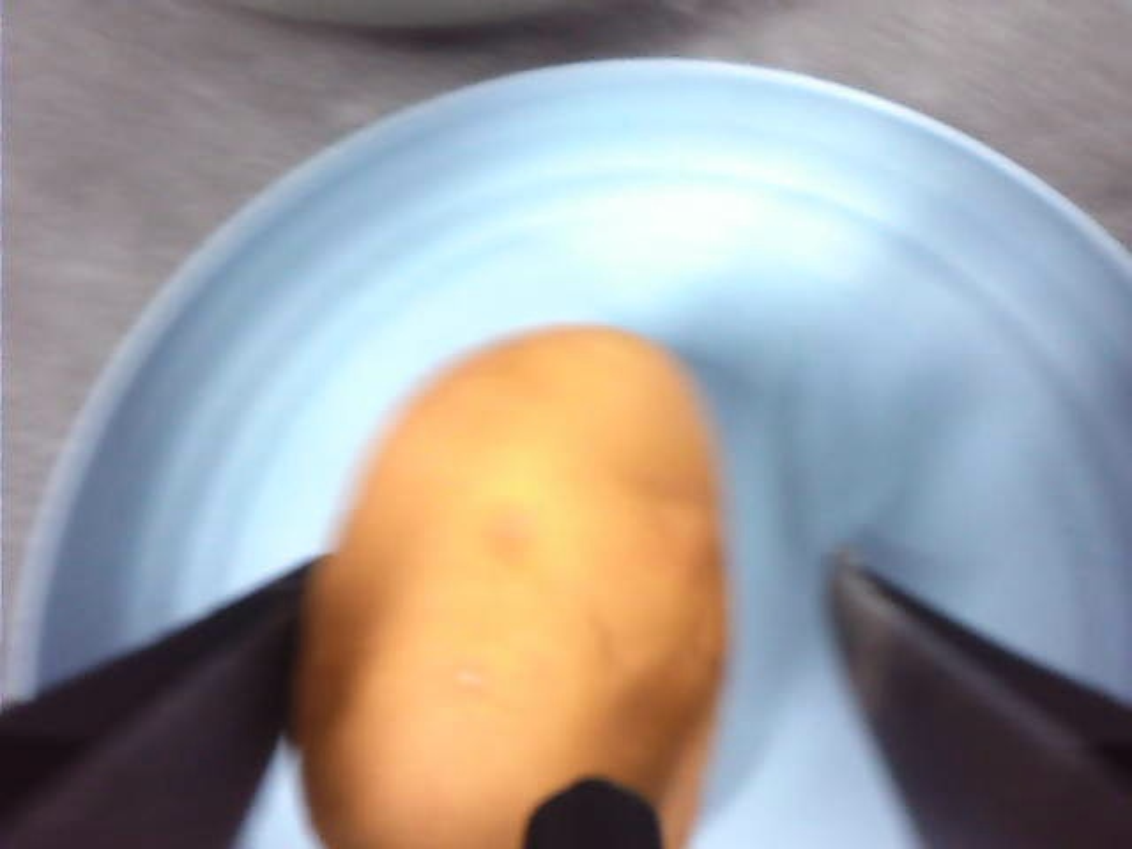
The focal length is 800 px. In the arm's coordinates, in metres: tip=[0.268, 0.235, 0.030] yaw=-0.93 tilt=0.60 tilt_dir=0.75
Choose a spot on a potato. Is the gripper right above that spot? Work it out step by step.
Potato: pixel (517, 623)
Where the gripper would land: (579, 575)
Error right in the picture ≈ -0.004 m
Error up in the picture ≈ -0.007 m
Picture right, in the arm's axes = (cos(yaw), sin(yaw)) = (cos(-0.93), sin(-0.93)) = (0.598, -0.802)
Picture up, in the arm's axes = (-sin(yaw), cos(yaw)) = (0.802, 0.598)
Move = error right × picture right + error up × picture up = -0.004 × (0.598, -0.802) + (-0.007) × (0.802, 0.598) = (-0.008, -0.001) m
New position = tip + move = (0.268, 0.235) + (-0.008, -0.001) = (0.260, 0.234) m
Length of the move = √((-0.008)² + (-0.001)²) = 0.008 m
Lined up (within 0.02 m)? 0.008 < 0.02, so yes
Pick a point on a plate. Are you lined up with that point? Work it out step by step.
Plate: pixel (897, 319)
Where the gripper would land: (579, 575)
Error right in the picture ≈ 0.058 m
Error up in the picture ≈ 0.048 m
Picture right, in the arm's axes = (cos(yaw), sin(yaw)) = (cos(-0.93), sin(-0.93)) = (0.598, -0.802)
Picture up, in the arm's axes = (-sin(yaw), cos(yaw)) = (0.802, 0.598)
Move = error right × picture right + error up × picture up = 0.058 × (0.598, -0.802) + 0.048 × (0.802, 0.598) = (0.073, -0.018) m
New position = tip + move = (0.268, 0.235) + (0.073, -0.018) = (0.341, 0.217) m
Length of the move = √(0.073² + (-0.018)²) = 0.075 m
Lined up (within 0.02 m)? 0.075 ≥ 0.02, so no
